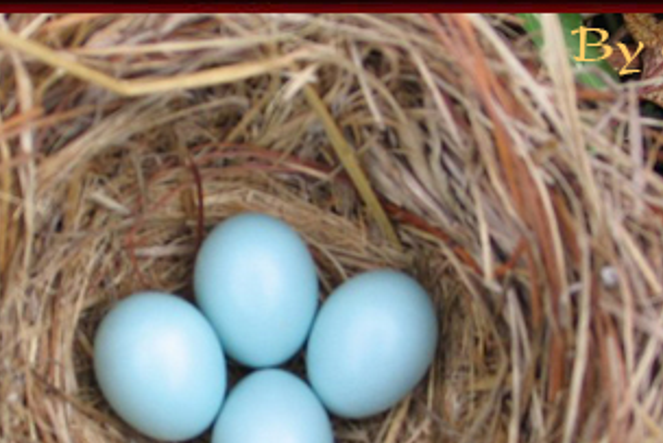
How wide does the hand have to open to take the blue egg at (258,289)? 0.7 inches
